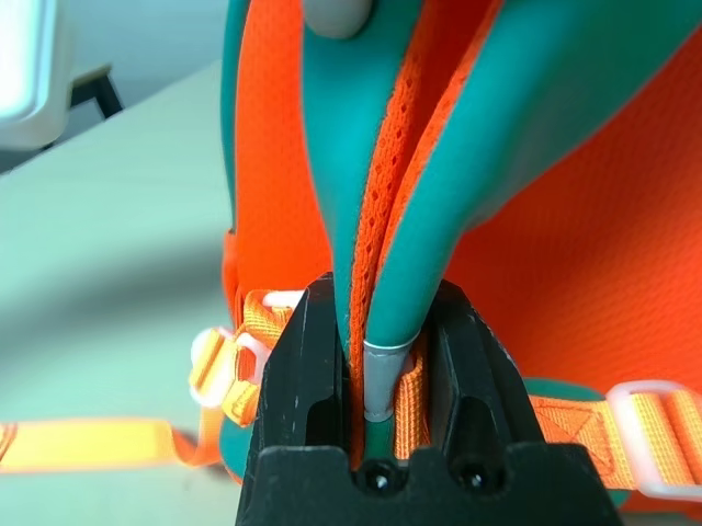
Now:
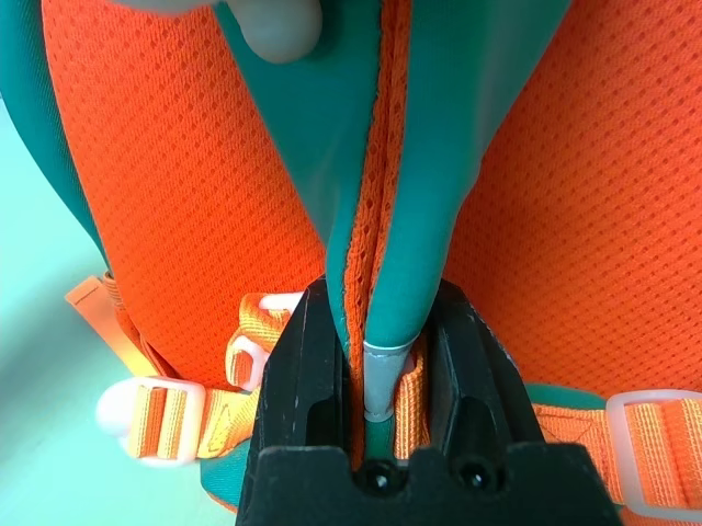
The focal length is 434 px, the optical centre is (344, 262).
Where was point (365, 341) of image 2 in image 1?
moved
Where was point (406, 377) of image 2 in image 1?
moved
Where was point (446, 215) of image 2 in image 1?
moved
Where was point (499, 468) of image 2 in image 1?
on the gripper
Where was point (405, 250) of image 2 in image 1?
moved
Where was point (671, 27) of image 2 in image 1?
out of view
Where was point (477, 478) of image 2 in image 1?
on the gripper
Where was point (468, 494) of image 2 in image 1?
on the gripper
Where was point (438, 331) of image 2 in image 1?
on the gripper
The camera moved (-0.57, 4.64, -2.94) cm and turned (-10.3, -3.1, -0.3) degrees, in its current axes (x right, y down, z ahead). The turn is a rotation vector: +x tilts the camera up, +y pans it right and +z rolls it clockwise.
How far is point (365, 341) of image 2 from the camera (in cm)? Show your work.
Same point in image 1: it moved, so can't triangulate
Estimated depth ≈ 8.8 cm
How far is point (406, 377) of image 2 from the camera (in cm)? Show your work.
Same point in image 1: it moved, so can't triangulate
Estimated depth ≈ 9.4 cm
